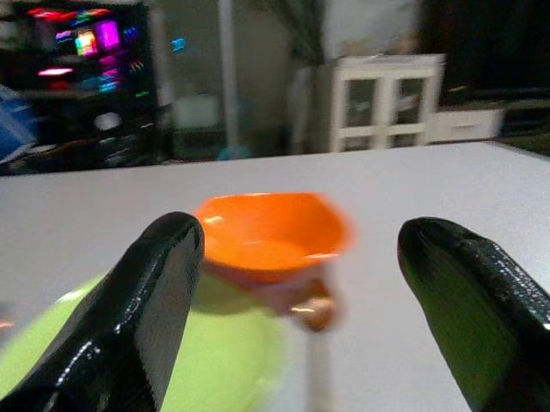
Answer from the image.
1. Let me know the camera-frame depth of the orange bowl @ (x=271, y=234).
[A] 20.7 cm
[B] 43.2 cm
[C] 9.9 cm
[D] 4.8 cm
B
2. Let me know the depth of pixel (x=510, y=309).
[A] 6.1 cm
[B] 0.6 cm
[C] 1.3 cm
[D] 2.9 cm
A
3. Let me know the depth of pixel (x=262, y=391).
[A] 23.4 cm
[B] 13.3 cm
A
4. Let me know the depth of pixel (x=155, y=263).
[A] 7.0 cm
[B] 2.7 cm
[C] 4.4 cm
A
